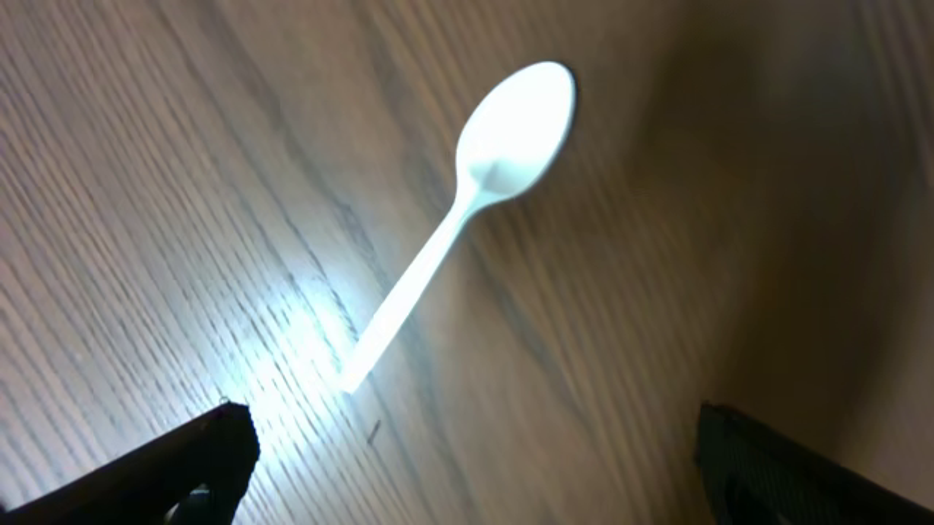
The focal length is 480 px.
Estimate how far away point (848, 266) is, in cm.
21.4
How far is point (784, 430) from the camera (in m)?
0.223
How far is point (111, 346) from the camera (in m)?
0.213
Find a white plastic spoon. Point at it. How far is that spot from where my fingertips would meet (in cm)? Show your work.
Where the fingertips would meet: pixel (465, 430), depth ≈ 9.5 cm
White plastic spoon: pixel (514, 133), depth ≈ 19.7 cm
Ahead = object depth - fingertip depth = 19.7 - 9.5 = 10.2 cm
Right of the fingertips ≈ 1.9 cm
Down from the fingertips ≈ -8.8 cm
Straight-line distance = √(ahead² + right² + down²) = √(10.2² + 1.9² + (-8.8)²) = 13.6 cm
